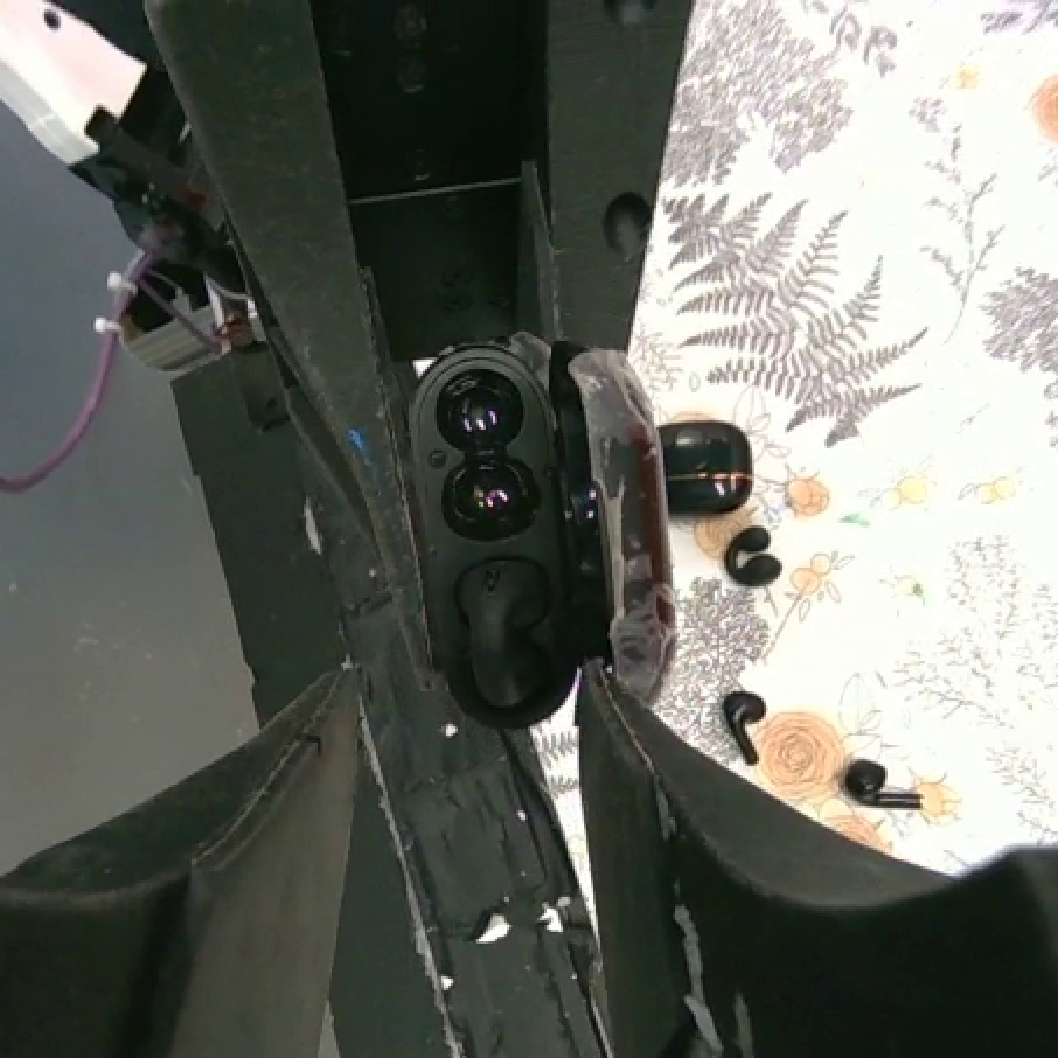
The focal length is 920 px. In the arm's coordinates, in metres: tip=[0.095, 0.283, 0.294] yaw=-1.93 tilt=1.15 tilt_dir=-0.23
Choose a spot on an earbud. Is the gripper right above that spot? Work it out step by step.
Earbud: pixel (753, 573)
Spot straight below the gripper: (488, 698)
Error right in the picture ≈ 0.050 m
Error up in the picture ≈ 0.085 m
Picture right, in the arm's axes = (cos(yaw), sin(yaw)) = (cos(-1.93), sin(-1.93)) = (-0.352, -0.936)
Picture up, in the arm's axes = (-sin(yaw), cos(yaw)) = (0.936, -0.352)
Move = error right * picture right + error up * picture up = 0.050 * (-0.352, -0.936) + 0.085 * (0.936, -0.352) = (0.062, -0.077) m
Target = tip + move = (0.095, 0.283) + (0.062, -0.077) = (0.157, 0.206) m
Distance to move = sqrt(0.062^2 + (-0.077)^2) = 0.099 m
Lined up (within 0.02 m)? 0.099 >= 0.02, so no
